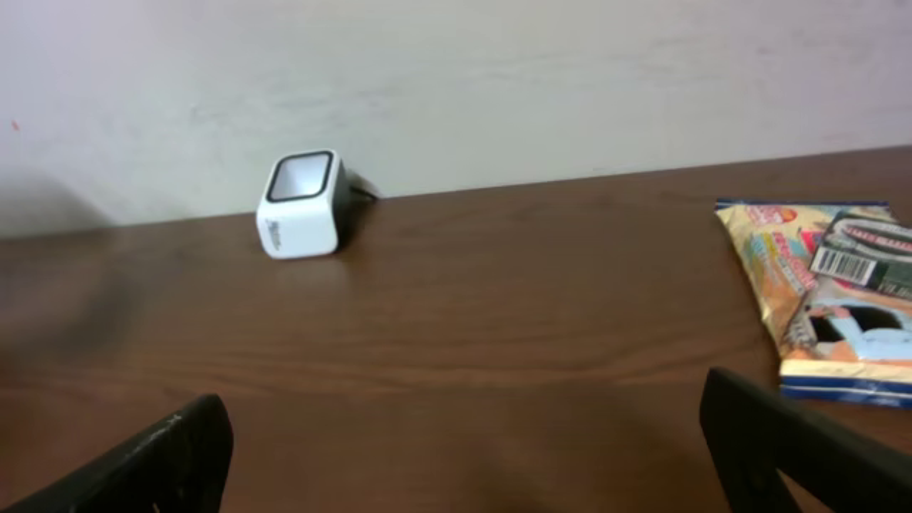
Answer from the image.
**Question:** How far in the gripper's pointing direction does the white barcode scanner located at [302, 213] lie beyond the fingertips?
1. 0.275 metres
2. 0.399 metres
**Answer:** 2

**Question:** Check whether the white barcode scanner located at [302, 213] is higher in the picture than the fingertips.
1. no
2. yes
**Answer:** 2

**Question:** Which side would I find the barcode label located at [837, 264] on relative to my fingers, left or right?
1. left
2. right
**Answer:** 2

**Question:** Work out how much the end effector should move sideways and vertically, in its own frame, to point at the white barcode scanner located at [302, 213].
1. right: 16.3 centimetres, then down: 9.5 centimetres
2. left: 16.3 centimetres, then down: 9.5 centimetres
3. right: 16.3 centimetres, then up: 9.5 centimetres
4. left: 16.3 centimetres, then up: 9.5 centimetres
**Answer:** 2

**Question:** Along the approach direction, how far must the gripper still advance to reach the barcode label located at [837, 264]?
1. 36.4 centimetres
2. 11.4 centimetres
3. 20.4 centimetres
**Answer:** 3

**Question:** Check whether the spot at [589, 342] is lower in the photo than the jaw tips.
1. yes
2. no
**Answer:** 2

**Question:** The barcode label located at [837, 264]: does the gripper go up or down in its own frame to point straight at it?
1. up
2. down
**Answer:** 2

